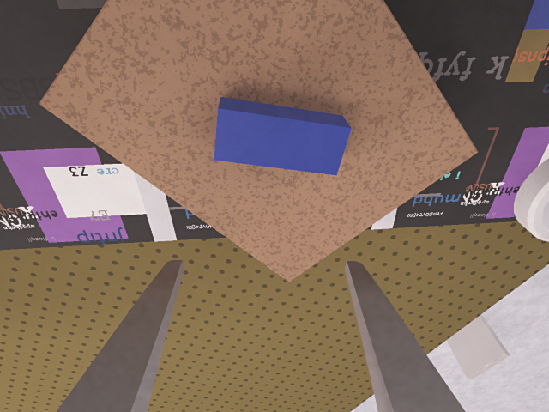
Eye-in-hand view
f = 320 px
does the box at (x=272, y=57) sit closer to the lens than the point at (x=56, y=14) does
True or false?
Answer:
True
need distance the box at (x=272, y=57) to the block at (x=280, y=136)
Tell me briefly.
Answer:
Around 37 mm.
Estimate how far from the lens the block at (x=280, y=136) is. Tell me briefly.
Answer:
Roughly 156 mm.
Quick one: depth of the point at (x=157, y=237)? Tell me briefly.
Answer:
Its depth is about 281 mm.
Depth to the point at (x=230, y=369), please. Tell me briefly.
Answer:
Somewhere near 409 mm.
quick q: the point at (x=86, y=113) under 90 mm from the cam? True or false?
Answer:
False
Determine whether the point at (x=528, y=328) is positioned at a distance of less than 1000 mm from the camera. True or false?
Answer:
False
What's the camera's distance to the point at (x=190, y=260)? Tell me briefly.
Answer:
Its depth is about 301 mm.
